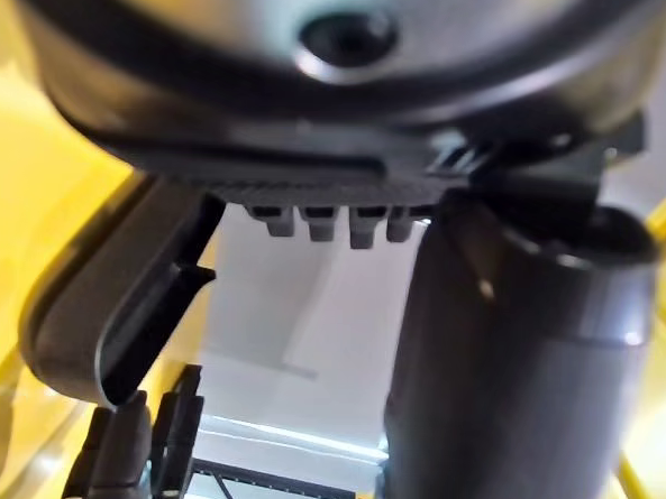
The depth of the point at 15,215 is 150 millimetres.
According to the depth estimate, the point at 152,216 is 246 millimetres from the camera.
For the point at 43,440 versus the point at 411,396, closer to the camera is the point at 411,396.
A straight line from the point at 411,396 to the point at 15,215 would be 181 millimetres long.
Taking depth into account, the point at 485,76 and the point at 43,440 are 306 millimetres apart.
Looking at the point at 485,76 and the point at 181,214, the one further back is the point at 181,214.
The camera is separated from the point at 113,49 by 48 millimetres.
